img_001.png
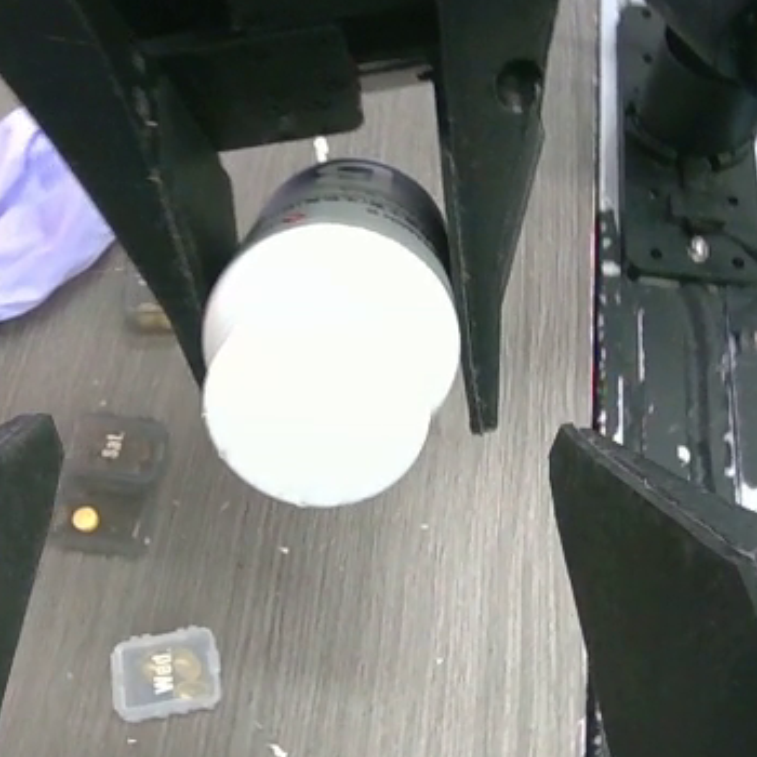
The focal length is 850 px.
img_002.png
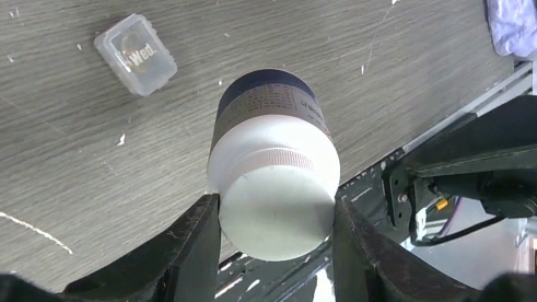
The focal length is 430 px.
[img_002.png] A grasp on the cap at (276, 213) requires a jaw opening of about 3.6 centimetres.
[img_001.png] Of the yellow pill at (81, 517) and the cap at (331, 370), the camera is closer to the cap.
